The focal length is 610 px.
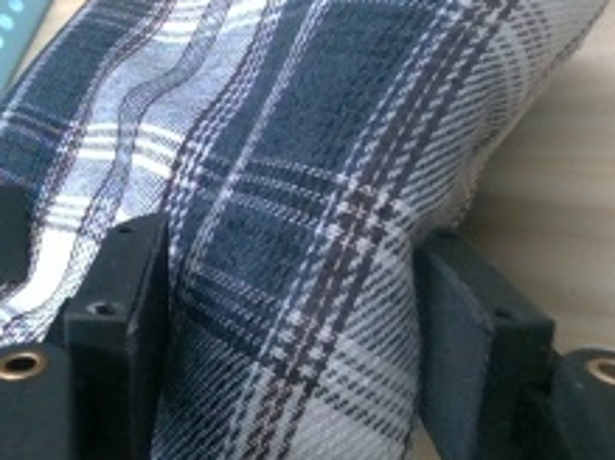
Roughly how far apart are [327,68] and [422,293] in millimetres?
33

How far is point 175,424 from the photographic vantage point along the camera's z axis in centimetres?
8.1

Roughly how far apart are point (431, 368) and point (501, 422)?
10 mm

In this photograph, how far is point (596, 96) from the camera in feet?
0.598

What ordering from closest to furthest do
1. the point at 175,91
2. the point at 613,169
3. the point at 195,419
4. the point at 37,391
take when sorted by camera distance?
the point at 37,391, the point at 195,419, the point at 175,91, the point at 613,169

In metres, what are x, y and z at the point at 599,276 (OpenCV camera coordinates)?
(0.071, 0.011, 0.162)

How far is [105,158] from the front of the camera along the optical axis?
120 mm

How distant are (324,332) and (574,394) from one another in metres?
0.027

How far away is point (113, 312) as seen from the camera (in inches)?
2.64

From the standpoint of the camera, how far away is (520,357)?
7.2cm

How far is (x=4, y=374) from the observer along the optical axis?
6.0cm

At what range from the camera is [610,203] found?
168mm

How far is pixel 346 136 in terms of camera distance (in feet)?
0.262

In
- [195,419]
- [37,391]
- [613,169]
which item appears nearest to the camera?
[37,391]

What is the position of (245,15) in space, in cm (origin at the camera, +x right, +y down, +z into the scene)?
(-1.2, -4.0, 11.3)

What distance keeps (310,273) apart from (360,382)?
0.047ft

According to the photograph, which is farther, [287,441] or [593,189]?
[593,189]

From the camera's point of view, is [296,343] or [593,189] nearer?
[296,343]

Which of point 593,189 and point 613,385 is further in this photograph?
point 593,189

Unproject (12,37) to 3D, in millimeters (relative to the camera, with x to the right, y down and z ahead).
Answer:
(-194, -127, 376)

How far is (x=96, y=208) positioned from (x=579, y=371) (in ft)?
0.272

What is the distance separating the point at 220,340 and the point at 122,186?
4.2 centimetres

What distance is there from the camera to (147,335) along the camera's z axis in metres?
0.073
